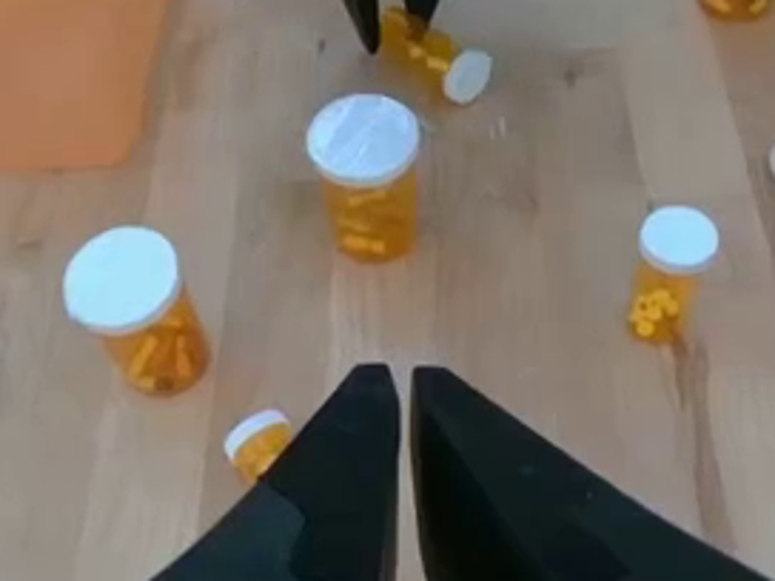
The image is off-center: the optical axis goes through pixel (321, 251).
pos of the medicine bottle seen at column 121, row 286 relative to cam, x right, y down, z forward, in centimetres (-7.5, 1.3, 34.4)
